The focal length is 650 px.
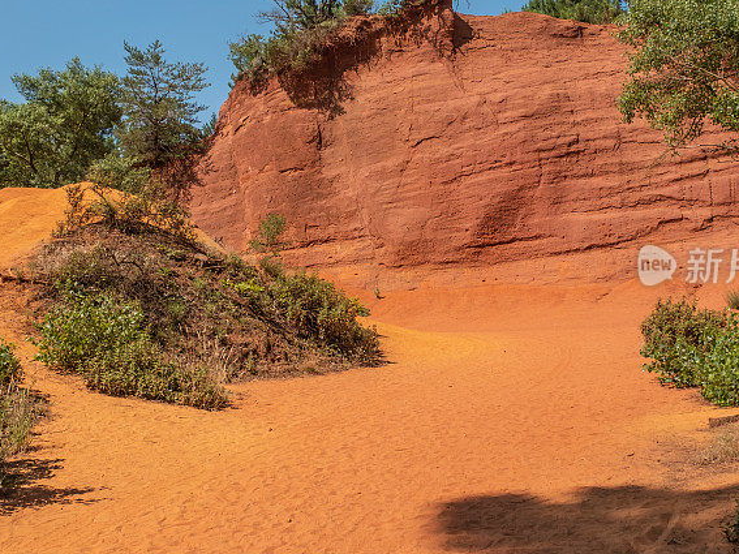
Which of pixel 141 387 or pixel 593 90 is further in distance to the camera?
pixel 593 90

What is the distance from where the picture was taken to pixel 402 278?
2277cm

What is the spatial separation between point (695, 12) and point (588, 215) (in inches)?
439

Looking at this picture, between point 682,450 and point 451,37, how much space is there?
66.7 feet

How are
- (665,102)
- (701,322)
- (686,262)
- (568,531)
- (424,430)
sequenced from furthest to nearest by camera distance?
(686,262), (665,102), (701,322), (424,430), (568,531)

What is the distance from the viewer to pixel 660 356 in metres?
9.68

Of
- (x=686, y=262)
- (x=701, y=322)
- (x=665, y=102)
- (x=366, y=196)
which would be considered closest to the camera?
(x=701, y=322)

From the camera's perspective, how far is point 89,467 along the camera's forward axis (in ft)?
21.0

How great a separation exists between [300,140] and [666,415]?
19.5m

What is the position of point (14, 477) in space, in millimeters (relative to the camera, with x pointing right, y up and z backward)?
(-3125, -1772, -5938)

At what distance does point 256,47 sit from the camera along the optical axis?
84.7 feet

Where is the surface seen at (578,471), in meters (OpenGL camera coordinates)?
(1.91, -1.77, -5.85)

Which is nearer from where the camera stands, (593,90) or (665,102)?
(665,102)

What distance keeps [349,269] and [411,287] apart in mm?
2470

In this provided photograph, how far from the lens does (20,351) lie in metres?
9.59

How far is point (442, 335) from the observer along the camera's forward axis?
1605 centimetres

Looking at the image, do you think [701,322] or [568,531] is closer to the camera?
[568,531]

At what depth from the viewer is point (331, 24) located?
959 inches

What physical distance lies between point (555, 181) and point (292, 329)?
12850 mm

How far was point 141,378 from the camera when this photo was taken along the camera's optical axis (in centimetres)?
898

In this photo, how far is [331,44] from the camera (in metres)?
24.4

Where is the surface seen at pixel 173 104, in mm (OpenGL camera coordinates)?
(-8148, 7216, -27437)

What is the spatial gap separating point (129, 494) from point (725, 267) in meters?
19.0
